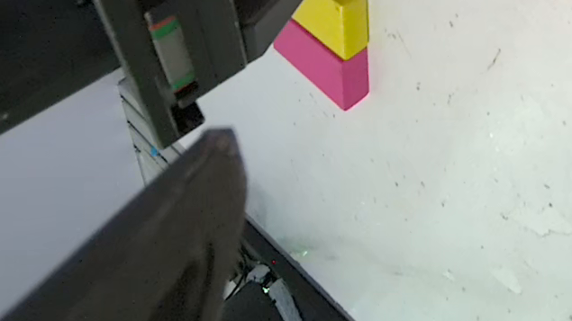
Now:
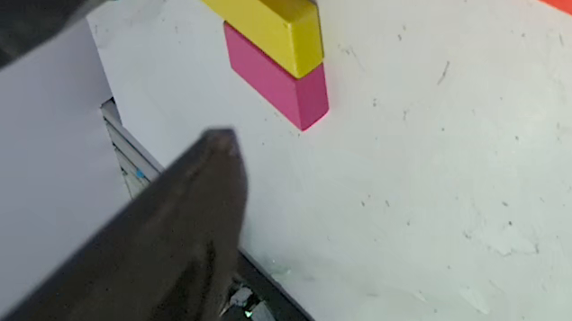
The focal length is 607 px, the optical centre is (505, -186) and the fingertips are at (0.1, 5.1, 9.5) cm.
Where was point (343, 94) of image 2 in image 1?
[386, 77]
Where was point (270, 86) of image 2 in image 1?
[314, 67]
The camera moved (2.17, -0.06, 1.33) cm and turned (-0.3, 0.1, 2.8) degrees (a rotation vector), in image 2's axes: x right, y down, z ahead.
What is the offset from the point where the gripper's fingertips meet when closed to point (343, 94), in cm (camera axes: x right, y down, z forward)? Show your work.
Same point in image 1: (386, 77)
Lens distortion: small
Corrected for the turn = (386, 77) rotated by (0.3, -0.1, -2.8) degrees = (398, 79)
Shift in x = 398 − 343 = 55 px
Pixels from centre = 398 − 505 = -107 px
Depth = (focal length × move right − pixels from centre × move ahead) / shift = (607 × 2.17 − (-107) × 1.33) / 55 = (1317.19 − (-142.31)) / 55 = 1459.5 / 55 = 26.5 cm
Right of the camera ≈ -7.1 cm
Down from the camera ≈ 11.4 cm
Offset = (right, down, depth) − fingertips = (-7.1, 11.4, 26.5) − (0.1, 5.1, 9.5) = (-7.2, 6.3, 17.0) cm
Would the fingertips close on that exact spot? no
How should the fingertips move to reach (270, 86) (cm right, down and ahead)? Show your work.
Same point in image 1: (314, 67)
Lens distortion: small
Corrected for the turn = (314, 67) rotated by (0.3, -0.1, -2.8) degrees = (326, 72)
Shift in x = 326 − 270 = 56 px
Pixels from centre = 326 − 505 = -179 px
Depth = (focal length × move right − pixels from centre × move ahead) / shift = (607 × 2.17 − (-179) × 1.33) / 56 = (1317.19 − (-238.07)) / 56 = 1555.26 / 56 = 27.8 cm
Right of the camera ≈ -10.8 cm
Down from the camera ≈ 11.7 cm
Offset = (right, down, depth) − fingertips = (-10.8, 11.7, 27.8) − (0.1, 5.1, 9.5) = (-10.9, 6.6, 18.3) cm
Would the fingertips close on that exact spot? no
